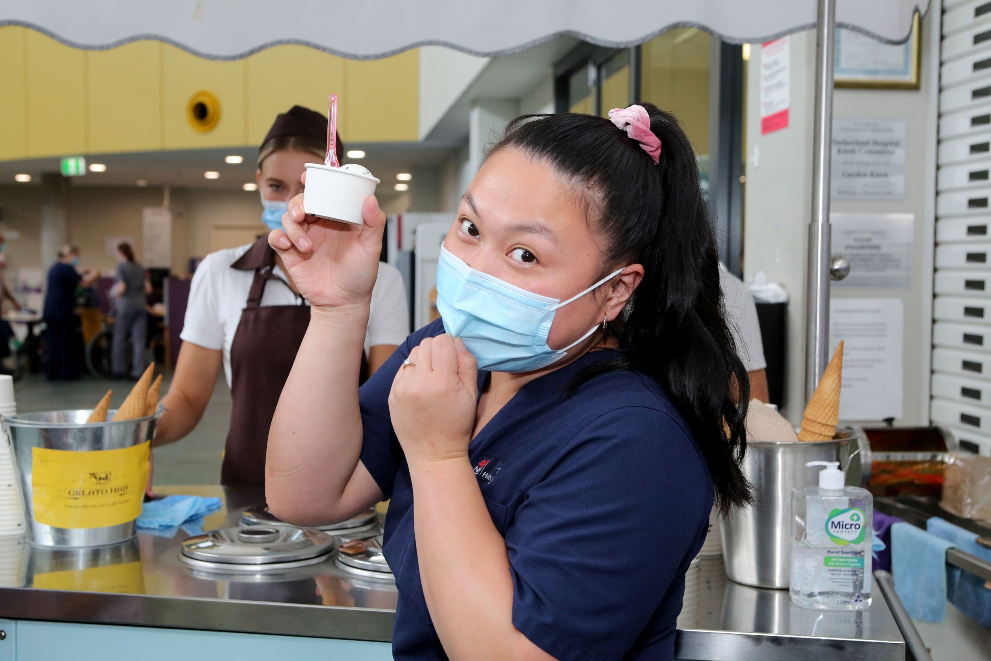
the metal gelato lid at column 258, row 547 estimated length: 0.20 m
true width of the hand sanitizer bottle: 0.09 m
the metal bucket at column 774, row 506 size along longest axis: 0.23 m
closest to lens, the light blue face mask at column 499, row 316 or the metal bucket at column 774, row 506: the light blue face mask
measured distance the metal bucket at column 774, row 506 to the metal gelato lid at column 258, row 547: 0.68 m
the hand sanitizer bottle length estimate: 0.18 m
